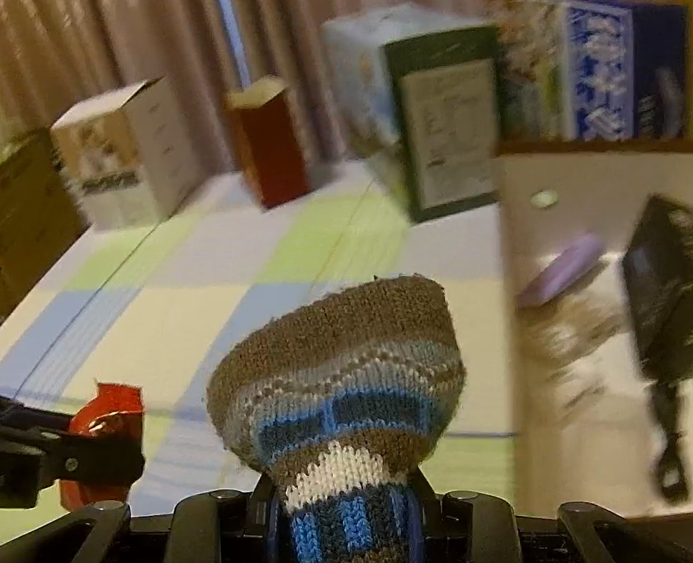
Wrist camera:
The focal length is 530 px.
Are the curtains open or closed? The curtains are mostly closed, with a narrow gap between them.
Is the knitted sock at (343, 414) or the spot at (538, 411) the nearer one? the knitted sock at (343, 414)
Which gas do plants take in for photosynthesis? Carbon dioxide
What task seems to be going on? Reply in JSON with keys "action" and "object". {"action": "holding or moving with a gripper", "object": "patterned knitted sock"}
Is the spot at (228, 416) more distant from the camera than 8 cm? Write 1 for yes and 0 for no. 1
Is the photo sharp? No, it's rather soft and blurry, especially in the background and to the right.
